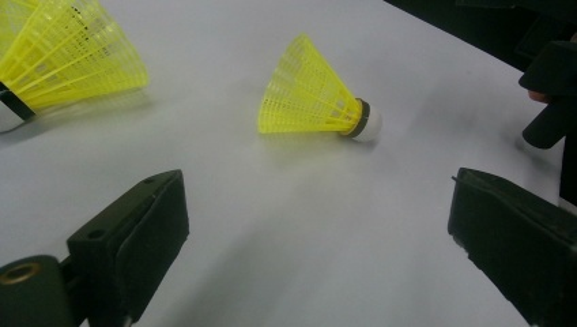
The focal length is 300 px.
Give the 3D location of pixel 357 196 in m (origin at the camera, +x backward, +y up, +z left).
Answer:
(-0.181, -0.020, -0.042)

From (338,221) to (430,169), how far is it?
9.3 centimetres

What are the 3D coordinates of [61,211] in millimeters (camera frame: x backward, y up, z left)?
(-135, -22, 104)

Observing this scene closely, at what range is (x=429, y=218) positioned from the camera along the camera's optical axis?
0.184m

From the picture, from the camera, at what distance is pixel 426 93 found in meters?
0.282

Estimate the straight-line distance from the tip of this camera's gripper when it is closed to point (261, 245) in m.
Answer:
0.052

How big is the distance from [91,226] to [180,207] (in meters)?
0.026

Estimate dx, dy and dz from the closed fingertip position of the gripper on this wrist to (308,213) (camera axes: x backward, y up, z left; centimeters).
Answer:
(-5.1, -2.0, -0.1)

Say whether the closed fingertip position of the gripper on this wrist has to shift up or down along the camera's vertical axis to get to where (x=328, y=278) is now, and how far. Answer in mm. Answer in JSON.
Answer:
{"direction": "down", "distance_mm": 49}

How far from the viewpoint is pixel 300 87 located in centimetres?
16.3

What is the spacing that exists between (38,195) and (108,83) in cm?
7.0

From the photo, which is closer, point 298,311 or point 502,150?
point 298,311

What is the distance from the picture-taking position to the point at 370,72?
282mm

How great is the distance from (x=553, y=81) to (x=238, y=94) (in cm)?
22.2

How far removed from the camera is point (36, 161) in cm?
14.7

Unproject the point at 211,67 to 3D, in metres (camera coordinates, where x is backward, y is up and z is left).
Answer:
(-0.231, 0.075, 0.060)

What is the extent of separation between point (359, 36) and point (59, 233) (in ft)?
1.051

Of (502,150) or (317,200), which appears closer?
(317,200)

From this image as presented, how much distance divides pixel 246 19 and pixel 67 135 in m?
0.200

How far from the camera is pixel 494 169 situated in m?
0.234

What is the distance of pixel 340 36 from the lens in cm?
31.8

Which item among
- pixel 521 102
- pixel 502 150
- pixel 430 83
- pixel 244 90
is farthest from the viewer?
pixel 521 102

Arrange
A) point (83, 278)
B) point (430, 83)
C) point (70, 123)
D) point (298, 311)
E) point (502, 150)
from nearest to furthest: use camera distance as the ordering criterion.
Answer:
point (83, 278)
point (298, 311)
point (70, 123)
point (502, 150)
point (430, 83)

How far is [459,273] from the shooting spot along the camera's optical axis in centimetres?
16.5

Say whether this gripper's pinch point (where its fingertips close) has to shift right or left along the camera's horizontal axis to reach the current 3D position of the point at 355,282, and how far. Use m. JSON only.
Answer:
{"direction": "right", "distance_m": 0.024}

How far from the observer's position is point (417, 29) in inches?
15.10

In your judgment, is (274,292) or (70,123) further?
(70,123)
